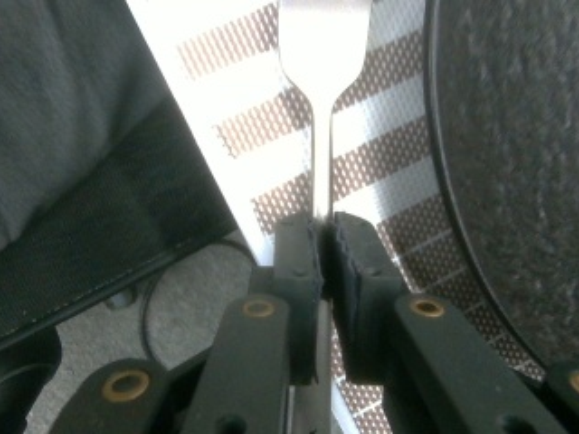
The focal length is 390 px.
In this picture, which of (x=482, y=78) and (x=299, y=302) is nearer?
(x=299, y=302)

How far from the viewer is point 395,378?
7.1cm

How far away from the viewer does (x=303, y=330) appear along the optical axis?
74 mm

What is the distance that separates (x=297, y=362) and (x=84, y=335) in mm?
753

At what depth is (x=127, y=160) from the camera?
0.246m

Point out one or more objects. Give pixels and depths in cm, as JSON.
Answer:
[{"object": "striped placemat", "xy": [265, 127], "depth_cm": 10.8}, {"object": "black plate", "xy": [554, 154], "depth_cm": 10.8}]

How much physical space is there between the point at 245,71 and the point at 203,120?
17 millimetres

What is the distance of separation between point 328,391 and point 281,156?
61 mm

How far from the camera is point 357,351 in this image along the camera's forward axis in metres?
0.076

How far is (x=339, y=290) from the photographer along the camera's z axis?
3.35 inches

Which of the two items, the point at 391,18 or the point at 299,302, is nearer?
the point at 299,302

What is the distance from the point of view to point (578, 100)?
10.7cm

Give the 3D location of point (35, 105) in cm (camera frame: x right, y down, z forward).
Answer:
(-12.7, -5.6, 19.4)

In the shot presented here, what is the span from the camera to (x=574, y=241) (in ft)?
0.364

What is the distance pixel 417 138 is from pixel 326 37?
0.145 feet

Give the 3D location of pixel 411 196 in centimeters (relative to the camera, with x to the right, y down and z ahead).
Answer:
(3.6, -0.6, 11.5)

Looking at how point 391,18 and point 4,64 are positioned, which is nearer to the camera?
point 391,18

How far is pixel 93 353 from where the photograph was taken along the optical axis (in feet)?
2.325
